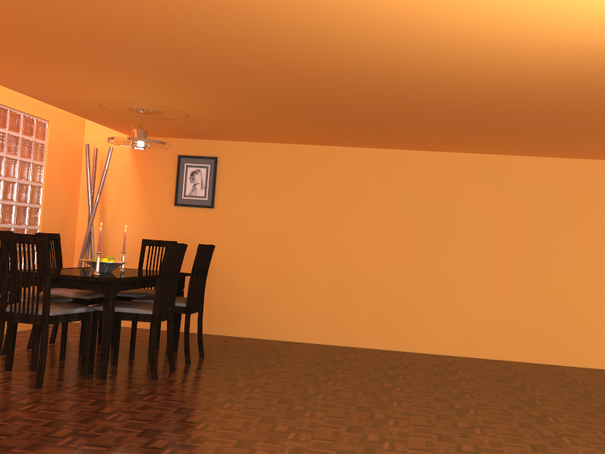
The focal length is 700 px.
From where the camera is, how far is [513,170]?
18.9ft

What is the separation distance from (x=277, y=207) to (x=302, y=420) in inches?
117

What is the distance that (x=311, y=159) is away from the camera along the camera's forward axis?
19.9ft

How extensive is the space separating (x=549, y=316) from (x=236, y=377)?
9.19 feet

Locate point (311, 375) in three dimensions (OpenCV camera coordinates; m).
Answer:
(0.06, 0.97, 4.55)

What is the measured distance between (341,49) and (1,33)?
157 centimetres

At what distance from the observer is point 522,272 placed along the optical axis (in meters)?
5.72

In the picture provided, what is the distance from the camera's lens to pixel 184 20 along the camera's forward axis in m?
2.84

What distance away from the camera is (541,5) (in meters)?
2.33

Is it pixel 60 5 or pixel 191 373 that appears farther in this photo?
pixel 191 373

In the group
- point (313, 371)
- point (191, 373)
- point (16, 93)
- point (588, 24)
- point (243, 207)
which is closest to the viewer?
point (588, 24)

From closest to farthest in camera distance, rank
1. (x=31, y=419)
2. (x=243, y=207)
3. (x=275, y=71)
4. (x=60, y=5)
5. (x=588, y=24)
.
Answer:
(x=588, y=24)
(x=60, y=5)
(x=31, y=419)
(x=275, y=71)
(x=243, y=207)

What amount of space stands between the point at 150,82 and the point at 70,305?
134 centimetres

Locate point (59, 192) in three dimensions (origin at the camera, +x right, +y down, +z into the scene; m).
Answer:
(-2.09, -0.30, 6.09)

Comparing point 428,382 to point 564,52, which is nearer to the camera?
point 564,52

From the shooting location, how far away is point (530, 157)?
5.75 metres

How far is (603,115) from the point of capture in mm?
3961

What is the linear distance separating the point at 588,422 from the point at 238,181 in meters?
3.57

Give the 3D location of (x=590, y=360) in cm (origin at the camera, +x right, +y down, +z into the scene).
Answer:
(236, 109, 560)

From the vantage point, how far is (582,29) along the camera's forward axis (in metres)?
2.53

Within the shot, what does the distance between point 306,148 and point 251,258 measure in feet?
3.51

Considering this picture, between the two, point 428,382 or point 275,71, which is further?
point 428,382

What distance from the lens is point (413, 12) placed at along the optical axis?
8.23 feet
